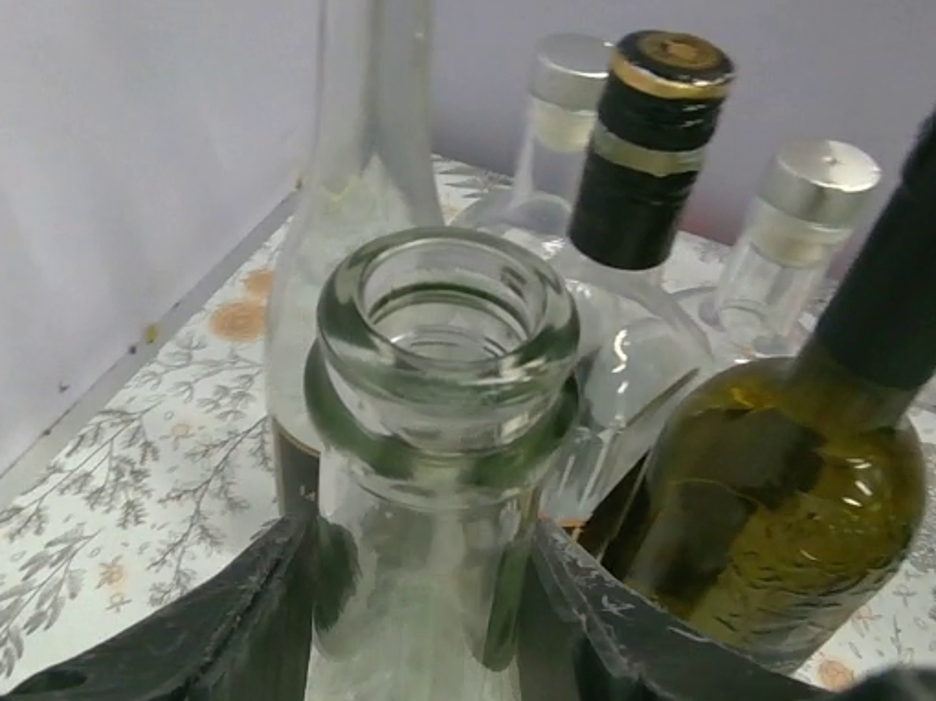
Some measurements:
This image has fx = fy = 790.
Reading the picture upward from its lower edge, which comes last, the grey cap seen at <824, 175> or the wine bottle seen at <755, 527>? The grey cap
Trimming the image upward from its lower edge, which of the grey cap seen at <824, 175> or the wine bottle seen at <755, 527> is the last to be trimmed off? The grey cap
